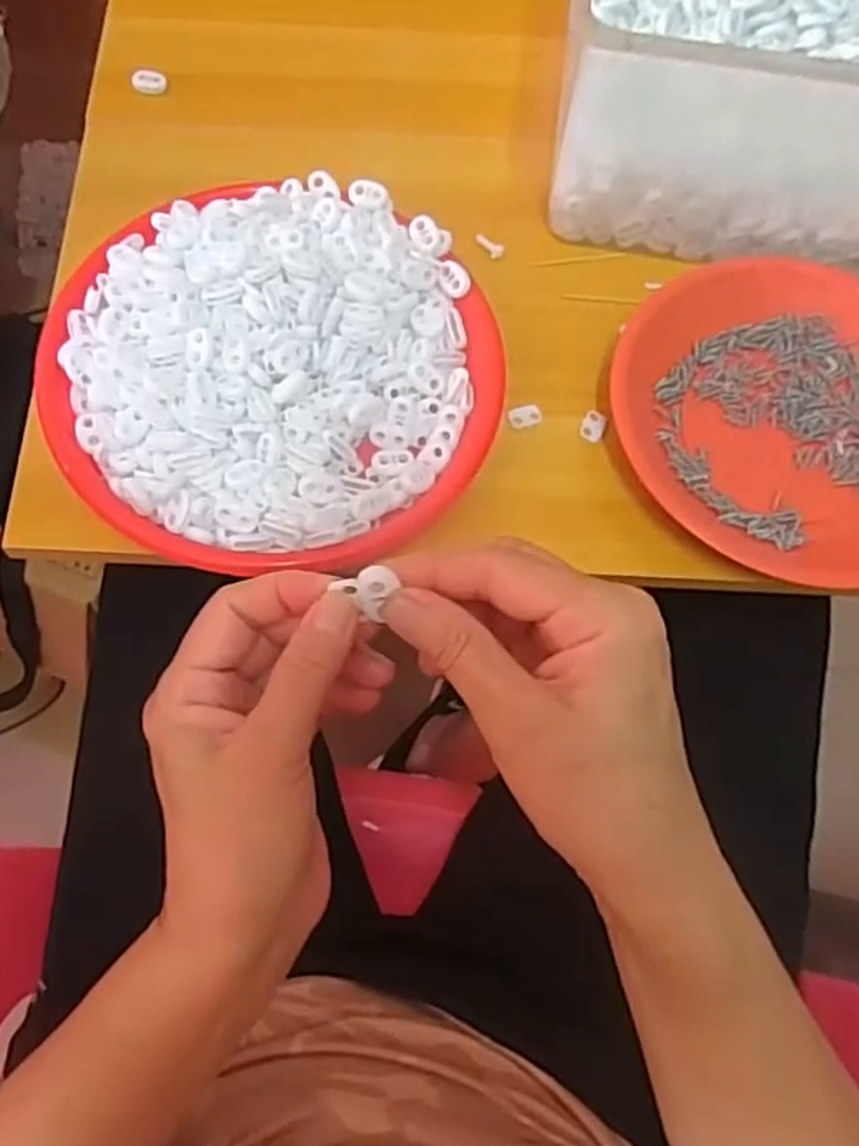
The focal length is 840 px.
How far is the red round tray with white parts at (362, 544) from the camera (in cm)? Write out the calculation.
Opposite edges: (34, 389), (507, 389)
True size ~ 25.4 cm
Size in the image = 507 - 34 = 473 px
Distance from the camera = focal length * true size / size in the image = 840 * 25.4 / 473 = 45.1 cm
